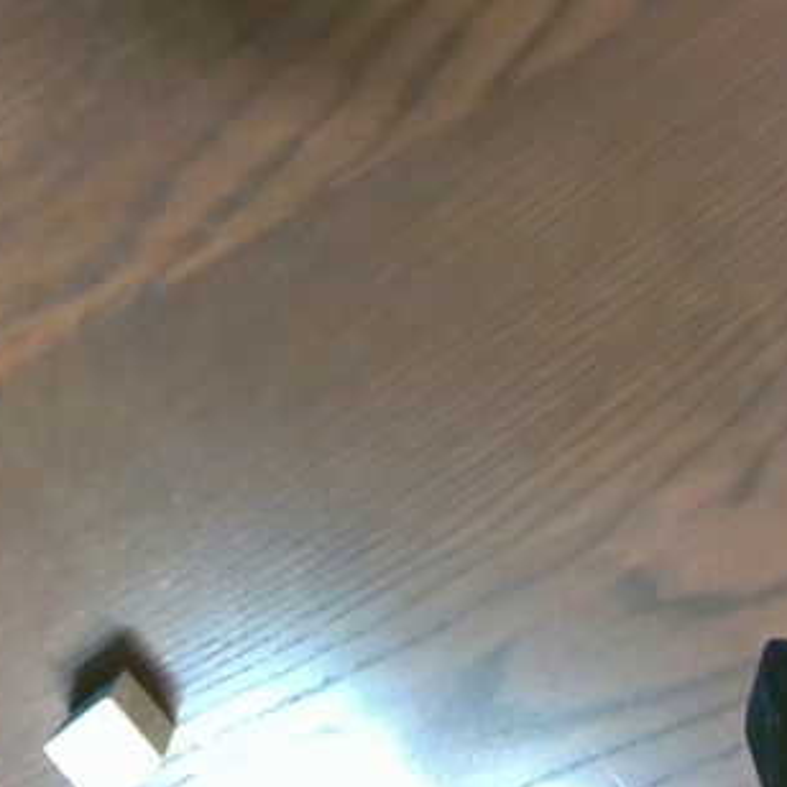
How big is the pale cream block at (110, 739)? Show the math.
Real size ≈ 3.4 cm
Edge pixels: (81, 705), (144, 779)
Apparent size = sqrt((144 - 81)^2 + (779 - 705)^2) = 97 px
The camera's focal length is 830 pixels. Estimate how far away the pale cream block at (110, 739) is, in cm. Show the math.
Depth = focal length * real size / apparent size = 830 * 3.4 / 97 = 29.1 cm
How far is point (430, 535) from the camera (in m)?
0.314
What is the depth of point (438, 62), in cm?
30.7
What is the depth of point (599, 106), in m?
0.307
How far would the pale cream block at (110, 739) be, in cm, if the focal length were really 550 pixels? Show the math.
Depth = focal length * real size / apparent size = 550 * 3.4 / 97 = 19.3 cm
